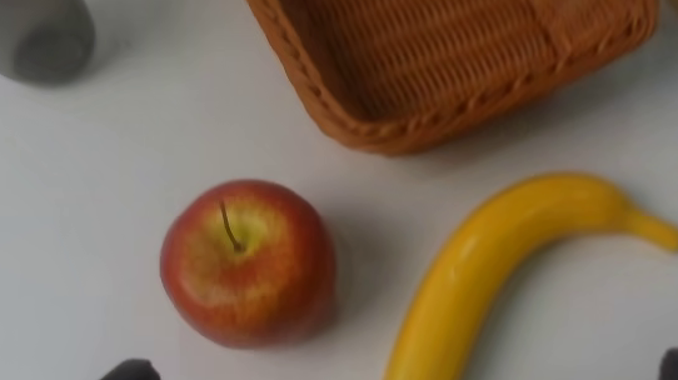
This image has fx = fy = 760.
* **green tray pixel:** not in the image
* **depth of the red apple:** 35.5 cm
* **pixel of the yellow banana:** x=489, y=285
